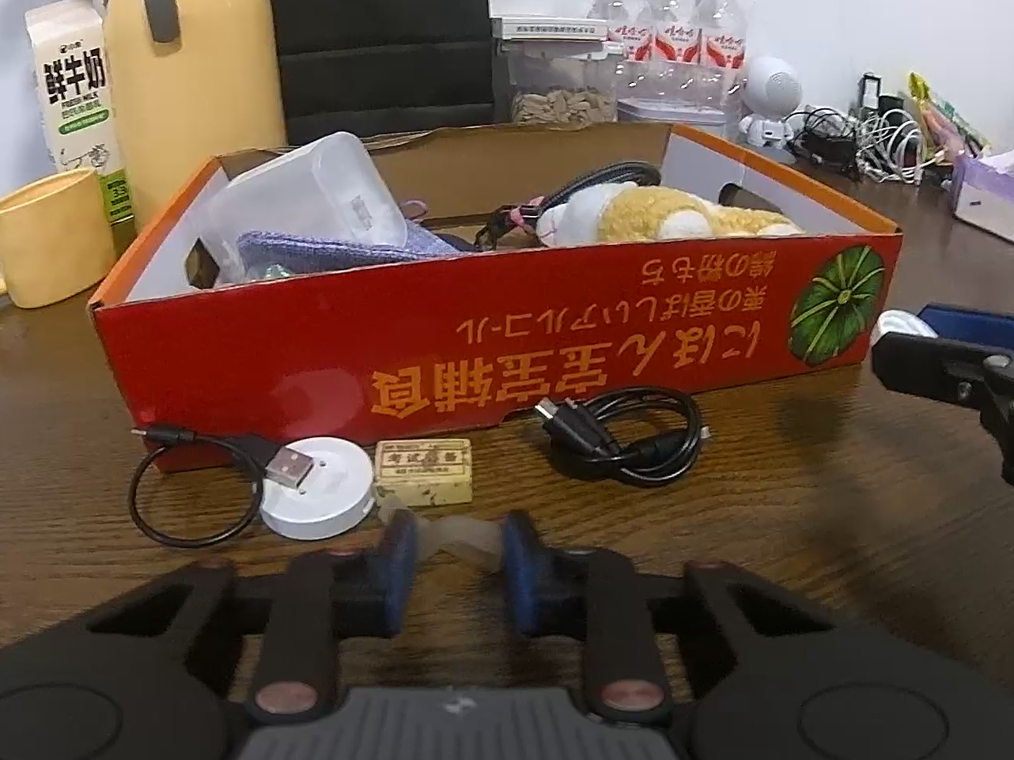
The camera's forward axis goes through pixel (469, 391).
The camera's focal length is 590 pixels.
Input: Express the location of the plush toy relative to the camera as a 3D vector in meters, with the axes being x right, y down, z forward.
Output: (0.079, -0.065, 0.215)
Input: camera frame is x right, y down, z forward. where is the yellow eraser, in meters?
Output: (-0.011, 0.029, 0.183)
Input: The camera defines the axes x right, y down, z forward. What's the position of the yellow thermos relative to it in meters?
Output: (-0.186, -0.241, 0.328)
Input: Estimate where the yellow mug is relative to the camera in 3D, returning x, y, z in meters with axes x right, y down, z forward.
Output: (-0.287, -0.095, 0.314)
Input: where is the white round puck relative to the camera? answer as x, y, z in meters, using x right, y down, z forward.
Output: (-0.045, 0.037, 0.179)
